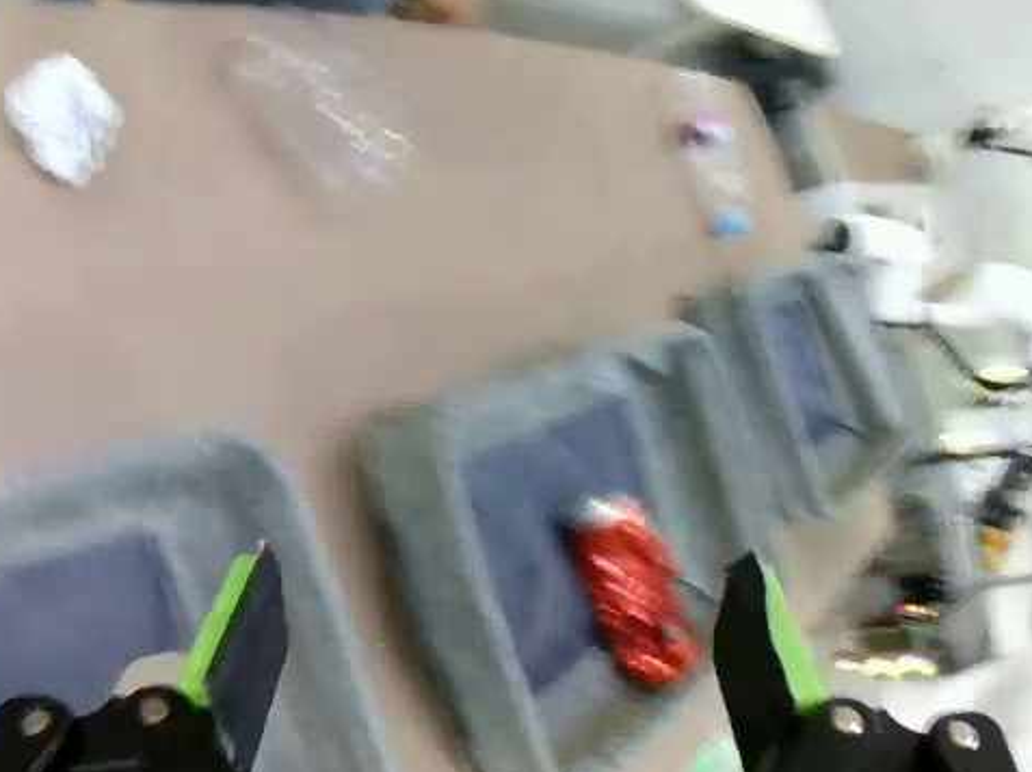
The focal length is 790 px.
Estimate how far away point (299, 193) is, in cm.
45.0
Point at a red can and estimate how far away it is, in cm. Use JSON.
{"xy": [624, 563], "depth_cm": 49.0}
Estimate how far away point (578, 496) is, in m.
0.53
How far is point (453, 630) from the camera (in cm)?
38.9
